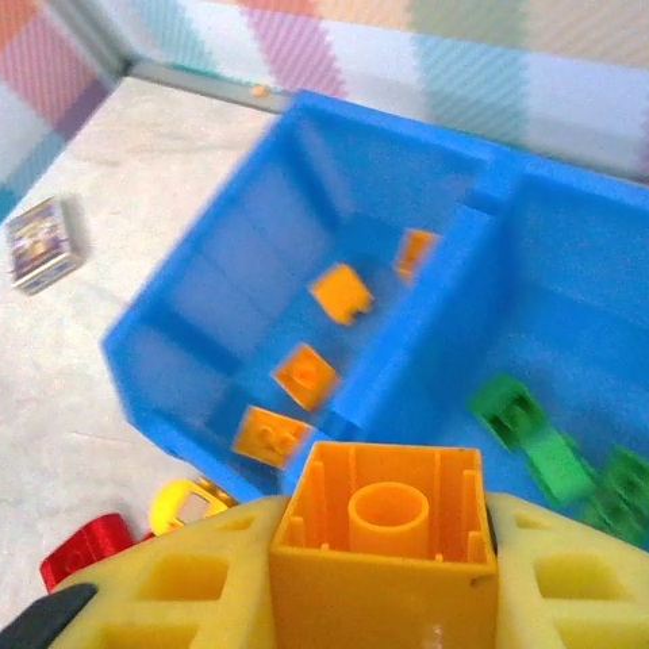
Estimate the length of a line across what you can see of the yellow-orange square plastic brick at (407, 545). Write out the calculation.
Physical size ≈ 2.9 cm
Opposite edges: (272, 545), (490, 545)
Apparent size = 490 - 272 = 218 px
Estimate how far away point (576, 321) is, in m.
0.34
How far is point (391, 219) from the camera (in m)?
0.41
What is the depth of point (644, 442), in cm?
30.6
